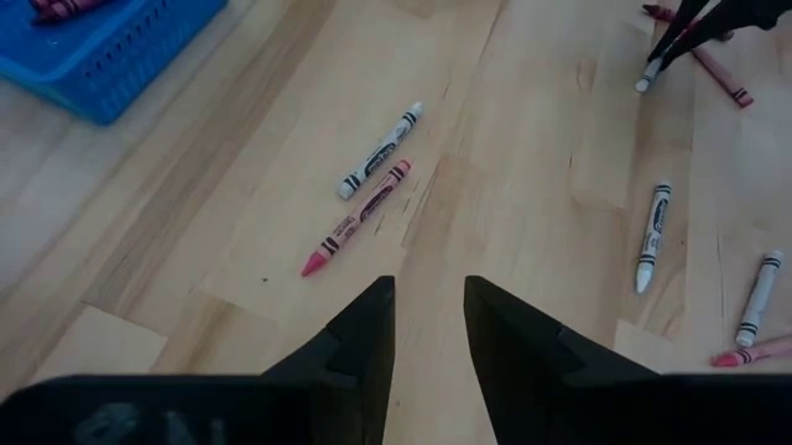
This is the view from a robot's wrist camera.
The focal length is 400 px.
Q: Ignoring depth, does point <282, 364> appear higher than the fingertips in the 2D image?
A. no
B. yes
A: A
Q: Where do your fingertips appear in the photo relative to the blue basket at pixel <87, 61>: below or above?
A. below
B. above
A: A
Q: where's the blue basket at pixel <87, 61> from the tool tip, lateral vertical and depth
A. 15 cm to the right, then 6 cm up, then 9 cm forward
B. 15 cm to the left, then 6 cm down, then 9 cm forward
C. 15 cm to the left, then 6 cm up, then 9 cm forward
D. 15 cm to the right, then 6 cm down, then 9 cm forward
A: C
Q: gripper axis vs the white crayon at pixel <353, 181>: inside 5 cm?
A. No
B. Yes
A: B
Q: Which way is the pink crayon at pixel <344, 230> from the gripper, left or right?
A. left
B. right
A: A
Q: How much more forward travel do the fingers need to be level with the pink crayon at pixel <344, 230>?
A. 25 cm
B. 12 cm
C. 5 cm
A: B
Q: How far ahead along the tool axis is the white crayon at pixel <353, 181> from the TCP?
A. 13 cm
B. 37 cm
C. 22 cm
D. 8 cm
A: A
